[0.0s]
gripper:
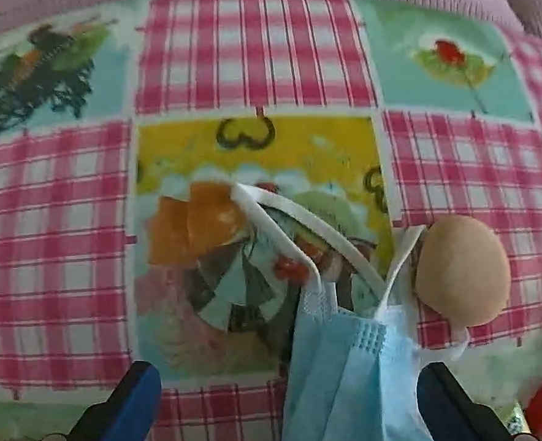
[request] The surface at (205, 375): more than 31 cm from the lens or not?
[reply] nope
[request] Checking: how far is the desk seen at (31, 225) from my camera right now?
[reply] approximately 14.8 cm
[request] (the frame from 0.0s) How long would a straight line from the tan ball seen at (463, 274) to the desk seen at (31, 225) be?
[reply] approximately 19.3 cm
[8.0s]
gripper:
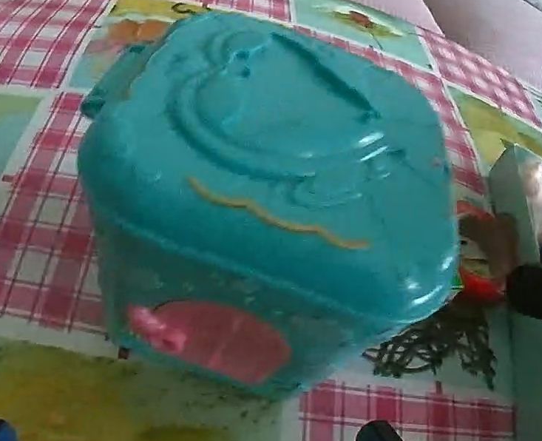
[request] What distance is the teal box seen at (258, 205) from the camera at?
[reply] approximately 7.6 cm
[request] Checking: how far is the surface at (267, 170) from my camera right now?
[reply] approximately 7.9 cm
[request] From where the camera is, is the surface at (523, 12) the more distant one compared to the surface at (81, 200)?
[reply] yep
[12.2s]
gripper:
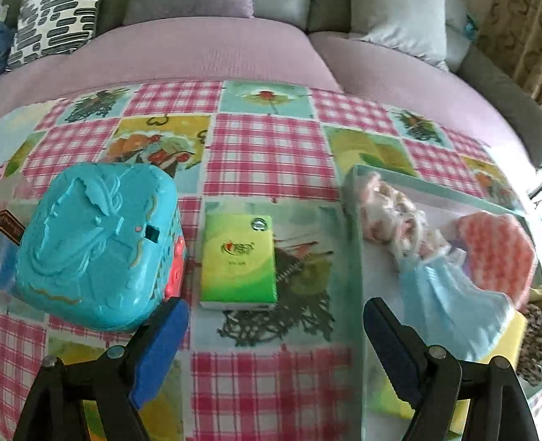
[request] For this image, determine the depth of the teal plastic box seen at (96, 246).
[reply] approximately 8.3 cm
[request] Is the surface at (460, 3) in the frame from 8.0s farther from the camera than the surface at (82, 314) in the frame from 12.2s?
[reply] yep
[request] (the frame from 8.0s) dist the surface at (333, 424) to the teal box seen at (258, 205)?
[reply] approximately 10.2 cm
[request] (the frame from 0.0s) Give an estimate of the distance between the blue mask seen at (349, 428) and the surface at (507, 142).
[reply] approximately 18.3 cm
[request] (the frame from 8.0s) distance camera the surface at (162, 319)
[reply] approximately 10.5 cm
